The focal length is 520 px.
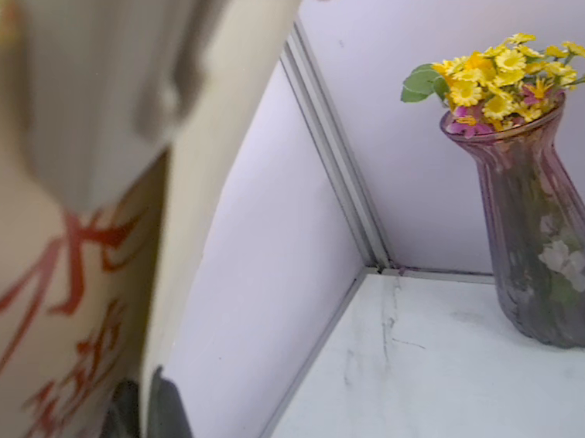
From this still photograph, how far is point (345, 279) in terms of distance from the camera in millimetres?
776

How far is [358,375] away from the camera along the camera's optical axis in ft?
2.09

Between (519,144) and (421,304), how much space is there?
24.7cm

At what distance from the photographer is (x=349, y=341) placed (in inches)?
26.85

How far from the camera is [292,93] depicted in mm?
694

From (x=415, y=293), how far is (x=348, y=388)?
148mm

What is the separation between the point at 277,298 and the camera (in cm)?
66.5

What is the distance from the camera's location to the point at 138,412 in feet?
0.28

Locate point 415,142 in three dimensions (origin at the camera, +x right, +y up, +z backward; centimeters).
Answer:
(14.3, 9.3, -69.7)

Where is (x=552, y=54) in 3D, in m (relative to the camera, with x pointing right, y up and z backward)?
(0.214, 0.137, -0.502)

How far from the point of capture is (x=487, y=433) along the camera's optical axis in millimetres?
545

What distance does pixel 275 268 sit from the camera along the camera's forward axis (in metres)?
0.66

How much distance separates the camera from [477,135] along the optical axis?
50.1 centimetres

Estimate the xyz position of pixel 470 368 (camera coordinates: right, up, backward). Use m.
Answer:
(0.159, -0.128, -0.603)

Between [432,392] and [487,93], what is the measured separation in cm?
27.6
